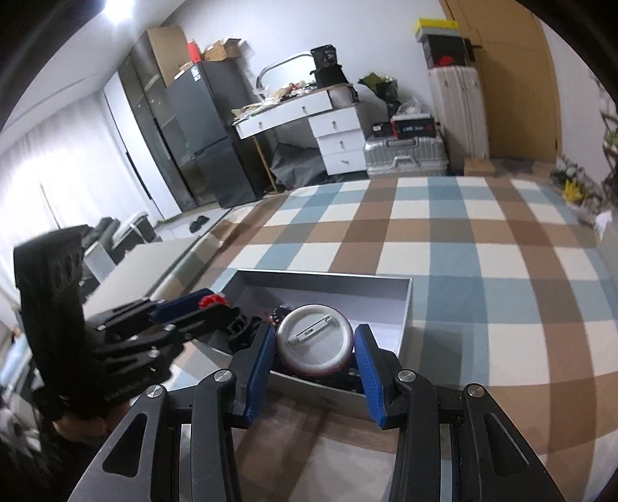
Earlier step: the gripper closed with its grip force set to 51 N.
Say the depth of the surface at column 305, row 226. 41.6 cm.
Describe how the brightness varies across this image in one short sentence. The room is well lit overall, with the curtained left side washed out and the corners dark.
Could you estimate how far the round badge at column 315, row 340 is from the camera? 12.2 cm.
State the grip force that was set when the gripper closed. 51 N
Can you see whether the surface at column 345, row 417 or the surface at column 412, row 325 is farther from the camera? The surface at column 412, row 325.
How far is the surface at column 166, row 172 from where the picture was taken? 217.2 cm.
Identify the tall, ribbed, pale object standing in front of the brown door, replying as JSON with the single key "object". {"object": "suitcase"}
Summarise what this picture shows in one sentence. A gripper with blue-lined fingers holds a round white item with a pin on it over an open box on a checked tablecloth, with another black gripper to the left and household furniture behind.
